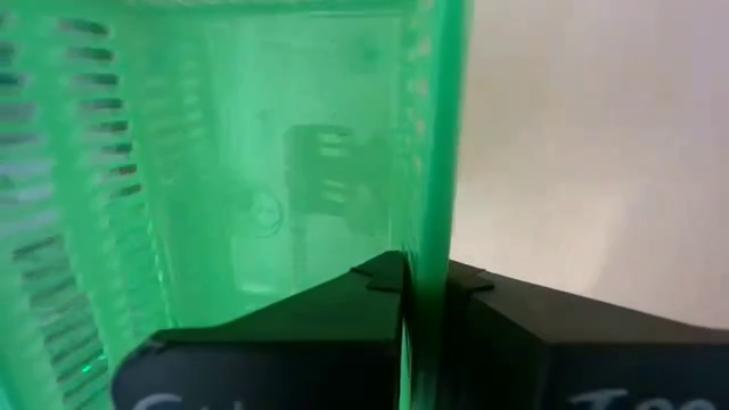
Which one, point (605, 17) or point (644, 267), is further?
point (644, 267)

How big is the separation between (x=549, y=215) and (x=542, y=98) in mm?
50

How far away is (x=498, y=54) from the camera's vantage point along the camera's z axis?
0.464ft

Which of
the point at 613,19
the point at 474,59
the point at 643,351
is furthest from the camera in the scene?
the point at 474,59

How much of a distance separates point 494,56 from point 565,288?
0.348 ft

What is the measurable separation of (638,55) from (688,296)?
0.096 m

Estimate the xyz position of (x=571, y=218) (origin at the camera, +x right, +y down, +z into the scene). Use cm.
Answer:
(8.5, 0.4, 15.3)

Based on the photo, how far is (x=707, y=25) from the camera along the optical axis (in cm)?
11.1

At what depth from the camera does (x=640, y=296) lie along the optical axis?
153 millimetres

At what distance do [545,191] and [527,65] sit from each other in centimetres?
5.1

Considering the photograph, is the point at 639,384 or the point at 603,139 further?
the point at 603,139

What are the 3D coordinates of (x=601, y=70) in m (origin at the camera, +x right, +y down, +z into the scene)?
(0.082, -0.049, 0.128)

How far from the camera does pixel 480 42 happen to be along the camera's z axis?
14.3 centimetres

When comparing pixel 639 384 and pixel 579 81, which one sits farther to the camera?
pixel 579 81

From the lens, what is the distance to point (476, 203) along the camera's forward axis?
172 millimetres

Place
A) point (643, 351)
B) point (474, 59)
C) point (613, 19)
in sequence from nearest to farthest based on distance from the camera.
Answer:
point (643, 351)
point (613, 19)
point (474, 59)

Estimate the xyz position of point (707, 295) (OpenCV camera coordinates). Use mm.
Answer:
(131, 33, 141)

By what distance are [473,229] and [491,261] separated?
0.018 m

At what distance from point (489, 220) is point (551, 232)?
2.7 cm

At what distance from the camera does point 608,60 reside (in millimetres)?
126

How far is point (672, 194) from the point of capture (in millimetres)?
132

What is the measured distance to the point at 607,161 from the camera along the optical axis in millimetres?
138

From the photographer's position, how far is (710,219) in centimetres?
13.0
